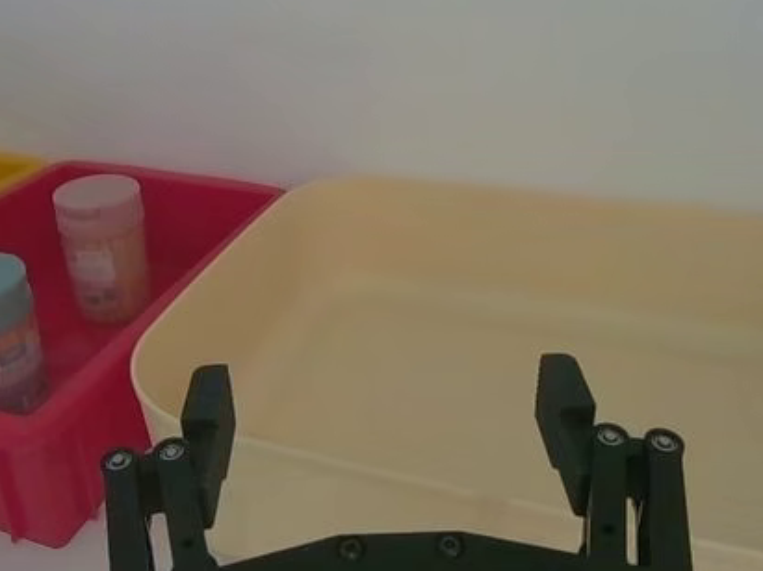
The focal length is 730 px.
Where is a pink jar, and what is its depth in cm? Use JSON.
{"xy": [99, 206], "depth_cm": 41.4}
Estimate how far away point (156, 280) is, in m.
0.488
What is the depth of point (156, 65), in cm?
48.6
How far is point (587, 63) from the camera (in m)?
0.406
